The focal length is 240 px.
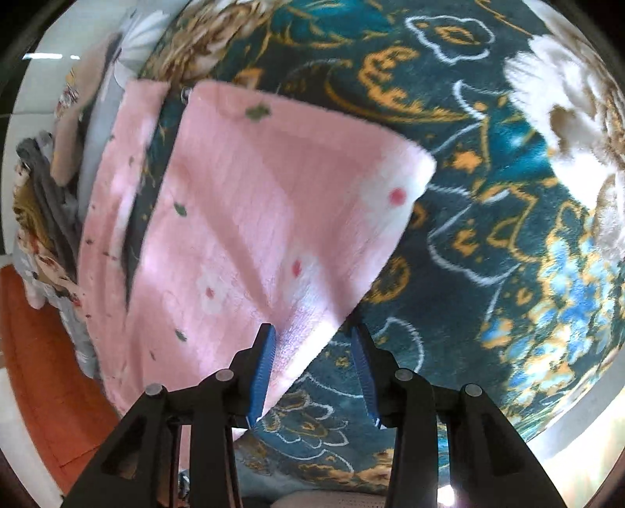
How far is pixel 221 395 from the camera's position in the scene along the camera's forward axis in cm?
6.7

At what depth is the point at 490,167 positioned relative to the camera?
0.08 metres

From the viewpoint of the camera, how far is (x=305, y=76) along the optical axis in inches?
4.31

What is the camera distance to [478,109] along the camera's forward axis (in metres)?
0.07

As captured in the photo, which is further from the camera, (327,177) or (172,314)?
(172,314)

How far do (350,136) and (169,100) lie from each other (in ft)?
0.68

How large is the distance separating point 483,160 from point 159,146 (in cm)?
26.6

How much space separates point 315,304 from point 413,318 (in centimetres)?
5.1

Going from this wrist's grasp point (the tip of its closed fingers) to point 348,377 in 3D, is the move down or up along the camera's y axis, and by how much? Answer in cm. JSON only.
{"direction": "down", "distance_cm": 3.0}

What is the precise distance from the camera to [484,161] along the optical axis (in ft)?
0.27

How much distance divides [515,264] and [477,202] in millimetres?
35

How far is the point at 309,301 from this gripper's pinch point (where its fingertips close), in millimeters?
19

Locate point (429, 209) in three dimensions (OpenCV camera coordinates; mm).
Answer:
(54, -27, 97)

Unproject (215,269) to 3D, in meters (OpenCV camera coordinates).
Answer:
(-0.066, 0.001, 0.157)

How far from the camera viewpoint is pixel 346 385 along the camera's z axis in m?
0.13

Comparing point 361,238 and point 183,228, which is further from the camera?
point 183,228

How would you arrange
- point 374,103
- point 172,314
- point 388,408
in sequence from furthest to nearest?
point 172,314 → point 374,103 → point 388,408

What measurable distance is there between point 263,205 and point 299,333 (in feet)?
0.25

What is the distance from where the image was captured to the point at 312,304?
12.5 cm

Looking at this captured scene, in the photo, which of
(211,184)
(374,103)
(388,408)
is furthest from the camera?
(211,184)

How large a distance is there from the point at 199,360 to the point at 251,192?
0.15 meters

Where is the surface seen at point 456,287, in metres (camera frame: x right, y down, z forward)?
(0.068, 0.009, 0.097)

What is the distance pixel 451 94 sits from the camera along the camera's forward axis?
7.9cm

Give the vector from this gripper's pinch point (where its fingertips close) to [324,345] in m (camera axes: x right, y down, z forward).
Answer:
(0.006, 0.007, 0.001)

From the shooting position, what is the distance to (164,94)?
0.552ft

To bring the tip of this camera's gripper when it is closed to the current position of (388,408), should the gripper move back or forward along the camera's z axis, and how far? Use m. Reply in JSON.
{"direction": "back", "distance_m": 0.064}
